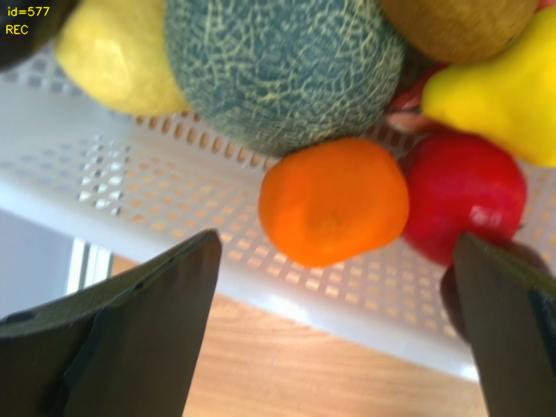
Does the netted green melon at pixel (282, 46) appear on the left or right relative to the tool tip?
left

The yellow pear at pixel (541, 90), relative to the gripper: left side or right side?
right

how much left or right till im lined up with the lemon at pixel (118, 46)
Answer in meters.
left 0.104

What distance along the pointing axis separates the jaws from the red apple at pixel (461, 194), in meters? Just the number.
0.047

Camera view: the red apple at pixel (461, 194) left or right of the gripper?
right

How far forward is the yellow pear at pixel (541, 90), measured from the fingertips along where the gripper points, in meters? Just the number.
0.052

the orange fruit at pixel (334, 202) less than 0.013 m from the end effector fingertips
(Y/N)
N

